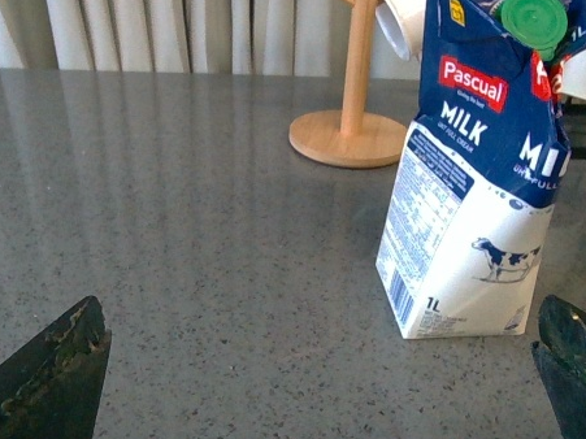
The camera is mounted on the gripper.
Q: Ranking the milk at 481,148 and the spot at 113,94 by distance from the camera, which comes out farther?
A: Farther: the spot at 113,94
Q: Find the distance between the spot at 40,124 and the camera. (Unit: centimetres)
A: Approximately 55.4 cm.
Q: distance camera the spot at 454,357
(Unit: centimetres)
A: 29.9 cm.
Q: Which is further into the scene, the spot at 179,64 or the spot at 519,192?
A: I think the spot at 179,64.
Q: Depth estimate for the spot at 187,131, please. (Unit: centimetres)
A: Roughly 55.2 cm.
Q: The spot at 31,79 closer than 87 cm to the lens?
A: yep
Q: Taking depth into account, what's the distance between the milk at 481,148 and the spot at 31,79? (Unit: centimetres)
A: roughly 63.2 cm
